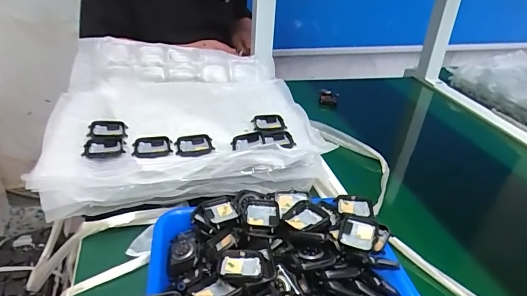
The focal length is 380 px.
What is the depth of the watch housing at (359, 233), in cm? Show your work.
Edge pixels: (339, 231), (376, 237)
Real size ≈ 4.0 cm
Size in the image = √((376 − 339)² + (237 − 231)²) = 37 px
Depth = focal length × real size ÷ size in the image = 380 × 4.0 ÷ 37 = 41.1 cm
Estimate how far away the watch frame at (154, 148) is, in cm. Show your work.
Edge pixels: (131, 153), (172, 150)
Real size ≈ 5.2 cm
Size in the image = √((172 − 131)² + (153 − 150)²) = 41 px
Depth = focal length × real size ÷ size in the image = 380 × 5.2 ÷ 41 = 48.2 cm
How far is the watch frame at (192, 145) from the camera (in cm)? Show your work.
Edge pixels: (175, 152), (215, 148)
Real size ≈ 5.1 cm
Size in the image = √((215 − 175)² + (152 − 148)²) = 40 px
Depth = focal length × real size ÷ size in the image = 380 × 5.1 ÷ 40 = 48.4 cm
